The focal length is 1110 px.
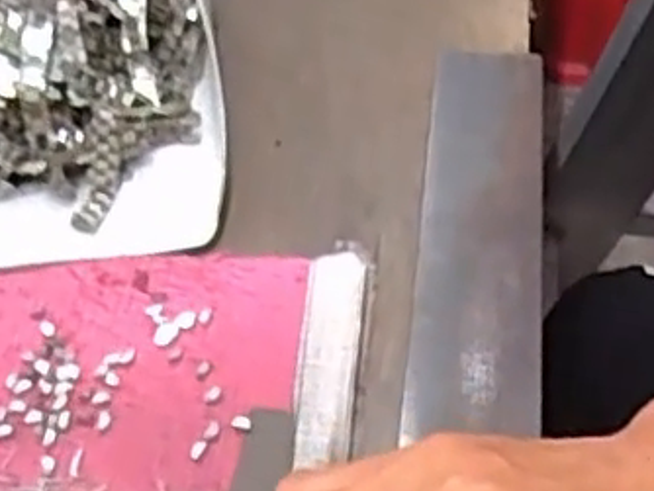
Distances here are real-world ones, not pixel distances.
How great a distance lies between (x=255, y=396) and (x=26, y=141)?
0.508ft

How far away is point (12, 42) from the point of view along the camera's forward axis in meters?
0.477

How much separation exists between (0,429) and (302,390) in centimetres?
10.5

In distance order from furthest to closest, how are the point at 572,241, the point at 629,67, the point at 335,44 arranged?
the point at 572,241, the point at 629,67, the point at 335,44

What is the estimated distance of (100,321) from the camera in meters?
0.430

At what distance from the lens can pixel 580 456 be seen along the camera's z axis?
1.035ft

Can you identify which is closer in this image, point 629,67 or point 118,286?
point 118,286

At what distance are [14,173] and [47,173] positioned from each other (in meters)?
0.013

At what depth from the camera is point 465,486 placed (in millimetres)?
293

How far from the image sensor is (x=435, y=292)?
429mm

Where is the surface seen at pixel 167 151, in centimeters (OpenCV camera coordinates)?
(-6.8, -4.1, 48.4)

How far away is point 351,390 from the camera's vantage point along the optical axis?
1.325 feet

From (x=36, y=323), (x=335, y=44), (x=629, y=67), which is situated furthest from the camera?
(x=629, y=67)

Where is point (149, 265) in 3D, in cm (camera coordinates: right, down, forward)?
(-6.9, 0.7, 44.5)

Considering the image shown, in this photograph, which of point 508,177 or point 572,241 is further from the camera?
point 572,241

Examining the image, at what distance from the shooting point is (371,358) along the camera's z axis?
1.368 feet

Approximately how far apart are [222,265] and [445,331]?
0.299 ft

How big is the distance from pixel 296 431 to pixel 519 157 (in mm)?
151

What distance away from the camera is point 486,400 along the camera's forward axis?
1.313ft

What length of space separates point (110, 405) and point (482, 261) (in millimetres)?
148

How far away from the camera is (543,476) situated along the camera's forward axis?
0.993 ft

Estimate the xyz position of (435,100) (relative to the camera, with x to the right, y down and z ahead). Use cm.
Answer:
(4.8, -6.4, 48.1)
